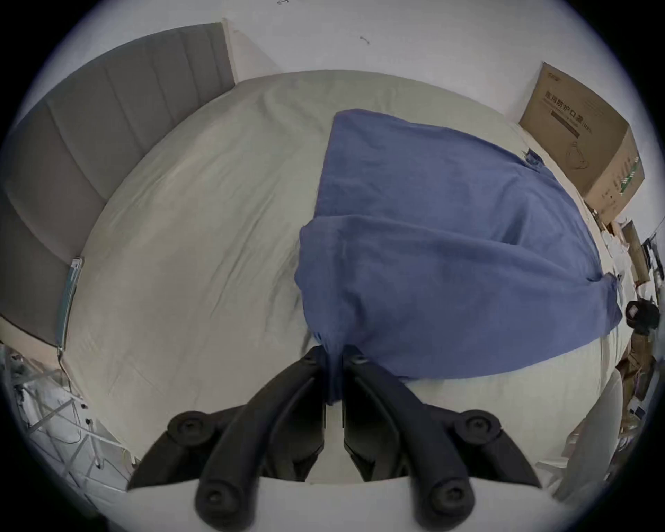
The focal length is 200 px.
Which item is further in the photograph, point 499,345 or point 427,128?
point 427,128

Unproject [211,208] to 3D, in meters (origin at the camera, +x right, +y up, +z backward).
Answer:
(-0.131, 0.063, -0.181)

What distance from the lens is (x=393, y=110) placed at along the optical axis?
0.30 meters

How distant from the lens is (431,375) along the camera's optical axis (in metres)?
0.12

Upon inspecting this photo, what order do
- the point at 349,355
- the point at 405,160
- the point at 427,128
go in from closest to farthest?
the point at 349,355, the point at 405,160, the point at 427,128

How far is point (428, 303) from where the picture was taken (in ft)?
0.45

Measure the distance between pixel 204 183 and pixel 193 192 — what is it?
18 mm

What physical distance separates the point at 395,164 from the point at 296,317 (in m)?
0.20

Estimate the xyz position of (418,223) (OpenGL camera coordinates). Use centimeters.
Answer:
(7.9, 4.0, -16.8)

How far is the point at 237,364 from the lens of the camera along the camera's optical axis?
12.2 cm

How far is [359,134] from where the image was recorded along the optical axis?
9.30 inches

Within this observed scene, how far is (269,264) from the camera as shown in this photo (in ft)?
0.50

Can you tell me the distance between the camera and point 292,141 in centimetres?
23.2

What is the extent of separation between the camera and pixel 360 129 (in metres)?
0.24

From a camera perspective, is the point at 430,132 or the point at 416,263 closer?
the point at 416,263

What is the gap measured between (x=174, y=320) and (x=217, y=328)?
4.9 cm

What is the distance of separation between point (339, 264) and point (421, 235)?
77 mm

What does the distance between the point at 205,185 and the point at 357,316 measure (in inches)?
9.06

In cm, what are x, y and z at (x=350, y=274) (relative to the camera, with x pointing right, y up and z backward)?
(1.3, -0.6, -14.4)

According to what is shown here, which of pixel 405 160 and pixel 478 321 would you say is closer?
pixel 478 321

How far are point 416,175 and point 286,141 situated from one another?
0.18m

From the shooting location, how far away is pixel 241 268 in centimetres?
15.1

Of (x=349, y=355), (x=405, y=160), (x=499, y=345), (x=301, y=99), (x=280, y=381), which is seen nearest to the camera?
(x=280, y=381)
